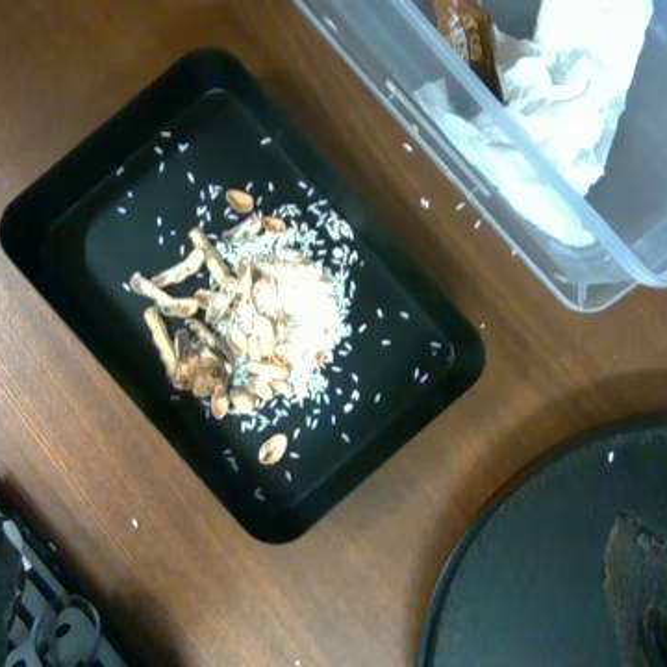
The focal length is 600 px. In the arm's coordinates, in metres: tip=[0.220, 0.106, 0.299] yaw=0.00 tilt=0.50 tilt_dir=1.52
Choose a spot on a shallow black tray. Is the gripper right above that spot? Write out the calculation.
Shallow black tray: pixel (84, 234)
Spot straight below the gripper: (303, 406)
Error right in the image ~ -0.150 m
Error up in the image ~ 0.115 m
Image right, in the arm's axes = (cos(yaw), sin(yaw)) = (cos(0.00), sin(0.00)) = (1.000, 0.000)
Image up, in the arm's axes = (-sin(yaw), cos(yaw)) = (0.000, 1.000)
Move = error right * image right + error up * image up = -0.150 * (1.000, 0.000) + 0.115 * (0.000, 1.000) = (-0.150, 0.115) m
New position = tip + move = (0.220, 0.106) + (-0.150, 0.115) = (0.070, 0.221) m
Distance to move = sqrt((-0.150)**2 + 0.115**2) = 0.189 m
Lined up (within 0.02 m)? 0.189 >= 0.02, so no
